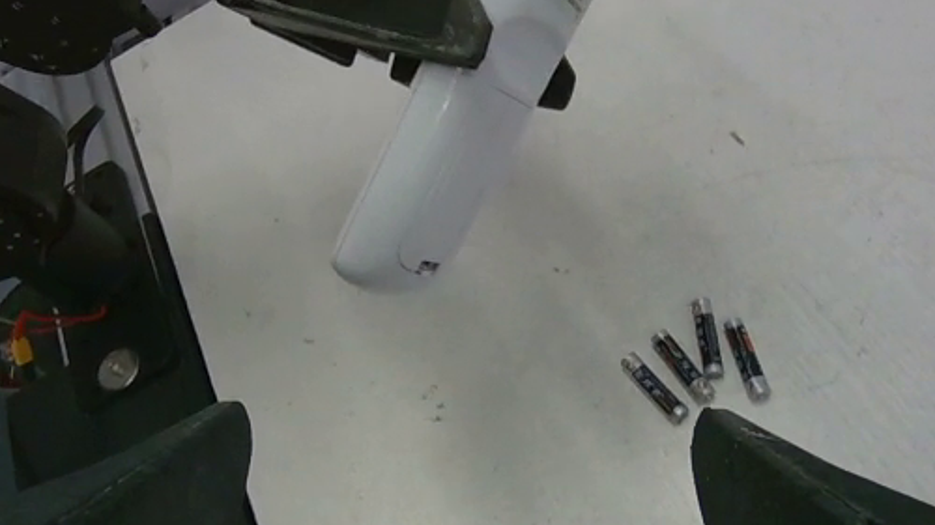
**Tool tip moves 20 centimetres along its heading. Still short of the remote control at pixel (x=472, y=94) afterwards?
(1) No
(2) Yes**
(1)

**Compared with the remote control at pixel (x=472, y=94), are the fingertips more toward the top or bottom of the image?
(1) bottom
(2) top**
(1)

